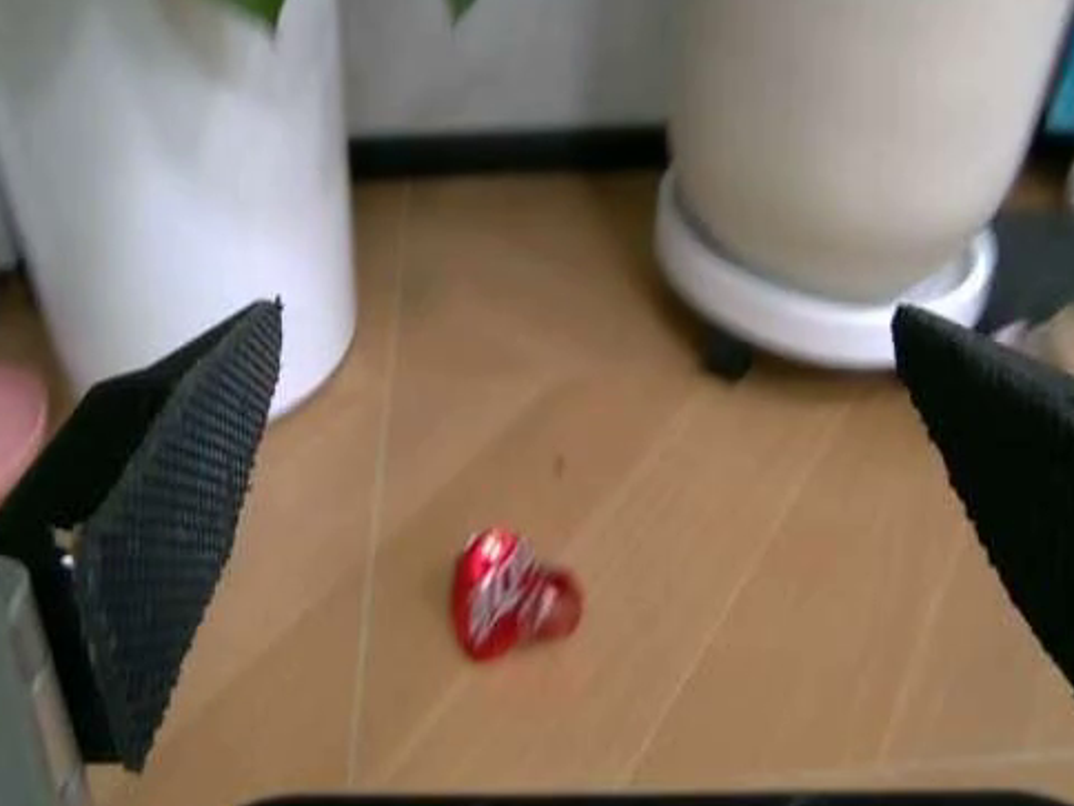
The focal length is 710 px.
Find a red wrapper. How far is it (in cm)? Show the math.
Location: (513, 600)
Endpoints: (450, 606), (565, 571)
Size in pixels = √((565 - 450)² + (606 - 571)²) = 120 px
True size ≈ 10.2 cm
Depth = focal length · true size / size in pixels = 710 · 10.2 / 120 = 60.3 cm
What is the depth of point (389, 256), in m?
1.039
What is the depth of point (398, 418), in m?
0.811
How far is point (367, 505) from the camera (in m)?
0.724
